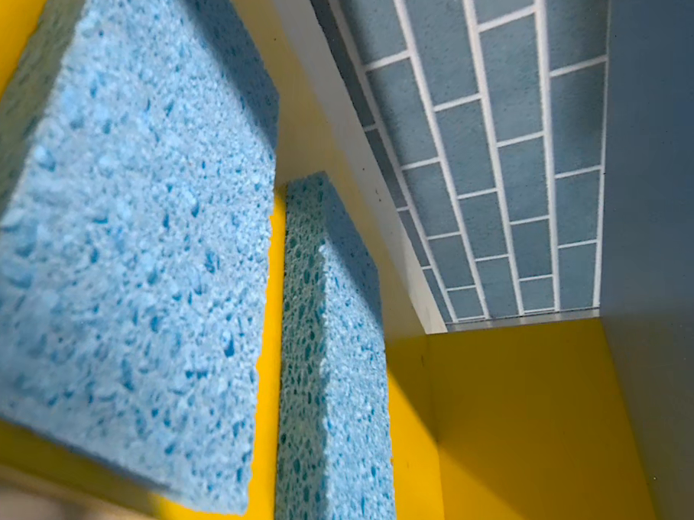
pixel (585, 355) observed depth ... 44.4 centimetres
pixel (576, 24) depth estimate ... 43.2 centimetres
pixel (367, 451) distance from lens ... 19.1 centimetres
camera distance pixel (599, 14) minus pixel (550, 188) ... -16.0 centimetres
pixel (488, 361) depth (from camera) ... 45.8 centimetres
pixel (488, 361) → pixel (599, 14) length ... 24.5 centimetres
